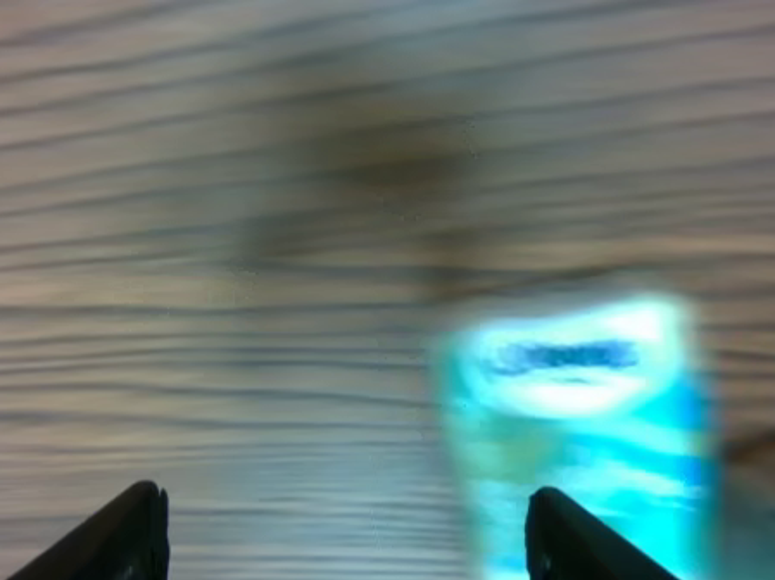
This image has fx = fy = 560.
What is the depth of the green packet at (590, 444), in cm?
15.0
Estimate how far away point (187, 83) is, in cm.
12.5
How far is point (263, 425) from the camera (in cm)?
15.2
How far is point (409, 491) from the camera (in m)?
0.157
